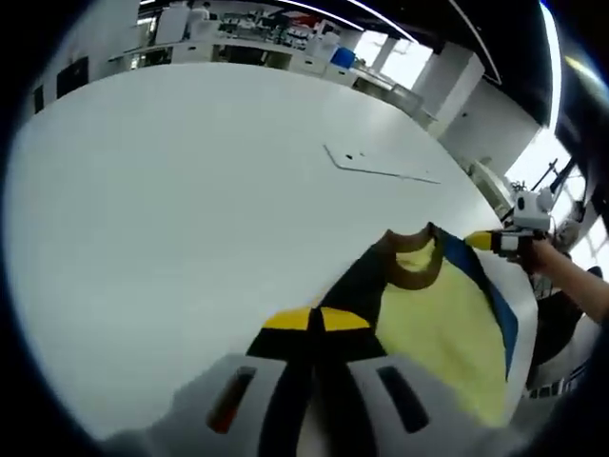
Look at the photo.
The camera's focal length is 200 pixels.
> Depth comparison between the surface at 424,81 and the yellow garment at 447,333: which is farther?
surface at 424,81
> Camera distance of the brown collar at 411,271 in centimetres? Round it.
19
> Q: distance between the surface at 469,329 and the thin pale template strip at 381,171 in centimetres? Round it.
27
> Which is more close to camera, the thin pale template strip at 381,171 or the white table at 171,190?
white table
